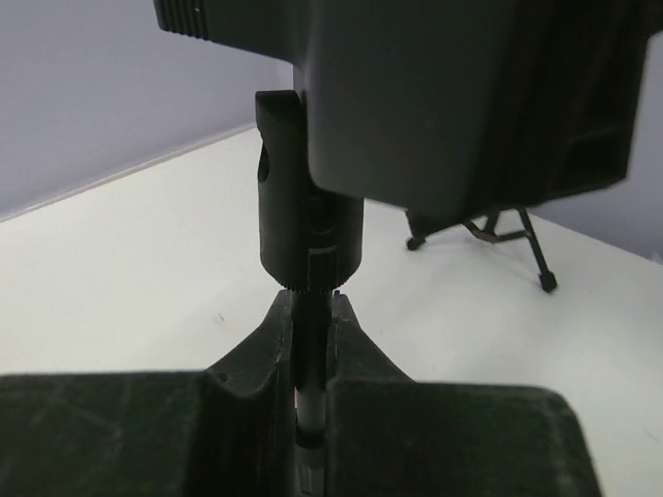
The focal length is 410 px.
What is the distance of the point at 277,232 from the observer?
3.56 inches

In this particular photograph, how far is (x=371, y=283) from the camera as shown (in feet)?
1.412

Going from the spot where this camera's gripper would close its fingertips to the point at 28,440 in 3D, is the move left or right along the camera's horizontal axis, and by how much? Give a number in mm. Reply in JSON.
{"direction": "left", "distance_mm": 17}

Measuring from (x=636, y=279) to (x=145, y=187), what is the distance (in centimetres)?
62.5

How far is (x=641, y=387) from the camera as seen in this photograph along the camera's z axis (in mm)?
344

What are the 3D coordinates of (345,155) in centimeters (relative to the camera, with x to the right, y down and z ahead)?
(0.2, -1.5, 6.3)

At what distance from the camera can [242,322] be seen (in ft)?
1.249

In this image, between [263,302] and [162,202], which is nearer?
[263,302]

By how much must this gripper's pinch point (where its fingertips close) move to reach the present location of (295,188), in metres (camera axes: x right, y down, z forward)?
(-0.002, -0.032, -0.066)

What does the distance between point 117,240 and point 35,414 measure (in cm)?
49.2

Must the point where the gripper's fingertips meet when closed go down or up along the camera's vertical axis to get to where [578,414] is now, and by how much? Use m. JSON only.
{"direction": "down", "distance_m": 0.110}

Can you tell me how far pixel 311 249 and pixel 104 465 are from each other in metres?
0.064

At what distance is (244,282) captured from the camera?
42.4 cm

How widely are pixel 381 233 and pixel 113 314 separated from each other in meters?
0.304

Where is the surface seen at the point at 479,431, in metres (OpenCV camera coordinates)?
(0.011, 0.014, 0.031)

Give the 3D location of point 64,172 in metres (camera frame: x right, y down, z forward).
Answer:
(-0.365, -0.110, 0.543)

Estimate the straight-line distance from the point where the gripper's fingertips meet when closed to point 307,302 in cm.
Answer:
4.1

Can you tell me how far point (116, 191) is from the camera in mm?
552

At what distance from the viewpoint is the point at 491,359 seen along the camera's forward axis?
360 millimetres

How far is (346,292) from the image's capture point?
41.7cm

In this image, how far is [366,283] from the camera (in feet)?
1.410

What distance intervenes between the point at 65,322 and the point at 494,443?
0.432 m

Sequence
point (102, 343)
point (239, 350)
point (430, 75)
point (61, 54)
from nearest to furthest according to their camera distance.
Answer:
point (430, 75) < point (239, 350) < point (102, 343) < point (61, 54)

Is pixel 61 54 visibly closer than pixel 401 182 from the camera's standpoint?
No

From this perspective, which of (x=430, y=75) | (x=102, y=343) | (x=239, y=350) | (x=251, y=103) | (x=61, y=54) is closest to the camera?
(x=430, y=75)

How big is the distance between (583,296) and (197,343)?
394 millimetres

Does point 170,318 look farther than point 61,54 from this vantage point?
No
